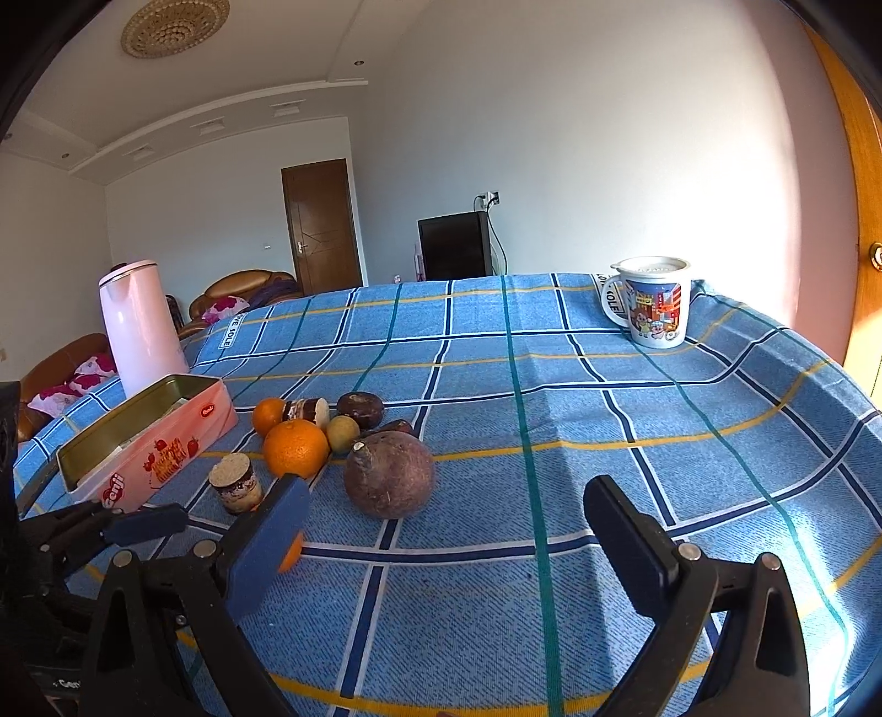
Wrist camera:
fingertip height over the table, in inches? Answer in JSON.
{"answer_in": 2.0}
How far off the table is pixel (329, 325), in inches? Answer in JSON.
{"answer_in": 1.0}
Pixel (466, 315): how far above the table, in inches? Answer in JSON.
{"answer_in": 0.8}
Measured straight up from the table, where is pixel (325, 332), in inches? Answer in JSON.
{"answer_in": 0.7}
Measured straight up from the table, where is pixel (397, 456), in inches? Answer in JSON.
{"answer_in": 1.5}
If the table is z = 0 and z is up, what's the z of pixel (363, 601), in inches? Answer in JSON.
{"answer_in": 0.0}
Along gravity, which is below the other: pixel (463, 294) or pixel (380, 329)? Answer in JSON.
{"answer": "pixel (380, 329)"}
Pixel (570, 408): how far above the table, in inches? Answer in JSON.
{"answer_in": 0.0}
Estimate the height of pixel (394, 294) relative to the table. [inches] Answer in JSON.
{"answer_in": 2.0}
